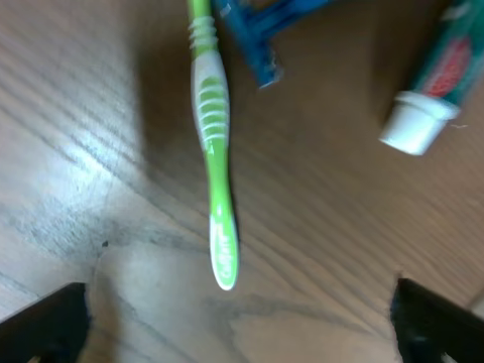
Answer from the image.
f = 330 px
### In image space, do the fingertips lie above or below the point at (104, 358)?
Above.

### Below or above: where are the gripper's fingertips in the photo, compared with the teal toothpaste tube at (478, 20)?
Below.

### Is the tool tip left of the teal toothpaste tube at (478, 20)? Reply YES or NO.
YES.

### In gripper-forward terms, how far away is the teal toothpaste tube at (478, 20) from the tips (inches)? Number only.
2.6

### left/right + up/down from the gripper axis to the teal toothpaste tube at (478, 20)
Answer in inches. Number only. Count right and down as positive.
3.7, -2.9

